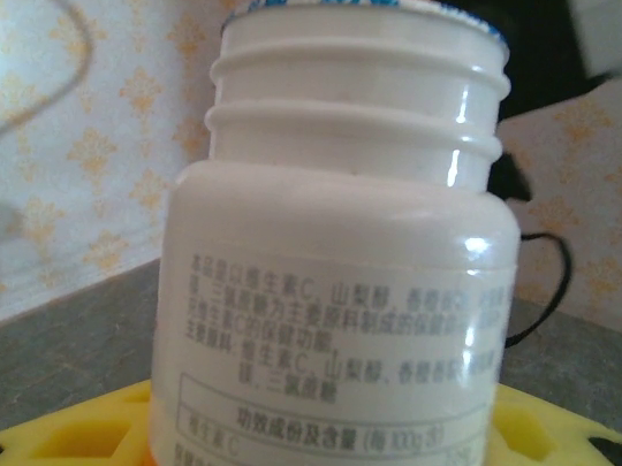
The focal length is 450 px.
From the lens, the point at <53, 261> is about 500 millimetres away.
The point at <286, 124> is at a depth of 52 millimetres.
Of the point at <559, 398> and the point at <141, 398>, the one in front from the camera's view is the point at <141, 398>.
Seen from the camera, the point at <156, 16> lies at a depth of 515 millimetres.
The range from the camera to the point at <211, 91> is 616 millimetres.
